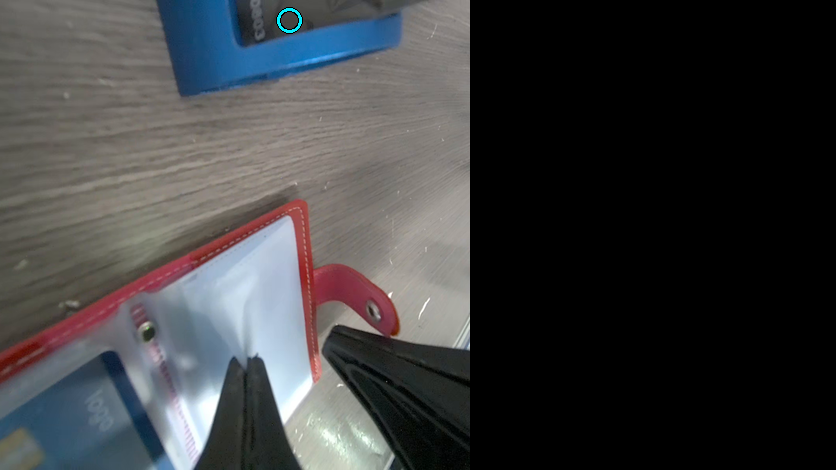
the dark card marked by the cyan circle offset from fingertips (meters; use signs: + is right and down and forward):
(0.013, -0.101, 0.018)
